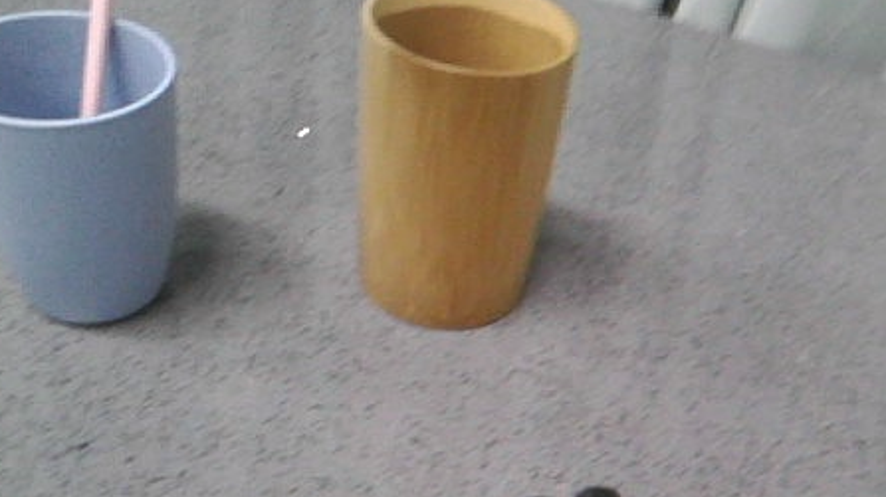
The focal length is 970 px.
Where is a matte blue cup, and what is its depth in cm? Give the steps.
Pixel: (78, 195)
Edge pixels: (57, 12), (57, 317)
Apparent size = 317 - 12 = 305 px
Real size: about 11.7 cm
Distance from the camera = focal length * real size / apparent size = 970 * 11.7 / 305 = 37.2 cm
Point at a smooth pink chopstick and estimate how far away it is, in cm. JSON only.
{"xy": [94, 16], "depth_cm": 36.3}
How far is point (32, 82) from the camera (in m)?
0.379
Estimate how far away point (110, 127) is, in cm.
33.3
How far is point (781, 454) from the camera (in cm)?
41.2
